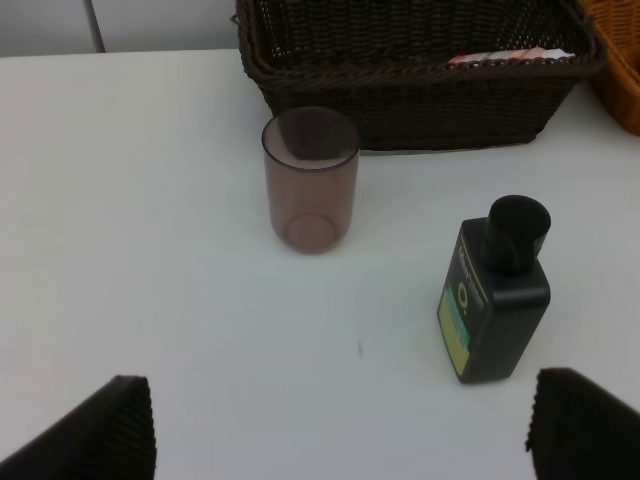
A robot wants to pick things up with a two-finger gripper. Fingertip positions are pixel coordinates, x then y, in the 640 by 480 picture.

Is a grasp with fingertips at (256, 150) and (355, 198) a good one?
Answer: Yes

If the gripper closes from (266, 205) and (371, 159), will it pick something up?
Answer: Yes

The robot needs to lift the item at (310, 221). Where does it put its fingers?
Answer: [[249, 169], [371, 173]]

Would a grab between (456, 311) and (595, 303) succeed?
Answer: No

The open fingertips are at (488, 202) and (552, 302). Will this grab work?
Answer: Yes

